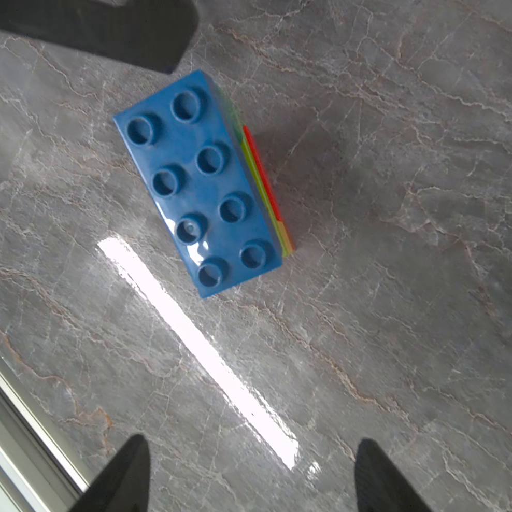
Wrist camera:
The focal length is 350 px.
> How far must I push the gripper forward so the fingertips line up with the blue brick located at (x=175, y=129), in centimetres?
The blue brick located at (x=175, y=129) is 4.9 centimetres ahead.
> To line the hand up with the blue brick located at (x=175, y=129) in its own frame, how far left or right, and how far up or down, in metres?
To line the gripper up with the blue brick located at (x=175, y=129) in its own frame, it should move 0.023 metres to the left and 0.073 metres up.
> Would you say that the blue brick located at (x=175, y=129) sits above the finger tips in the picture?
Yes.
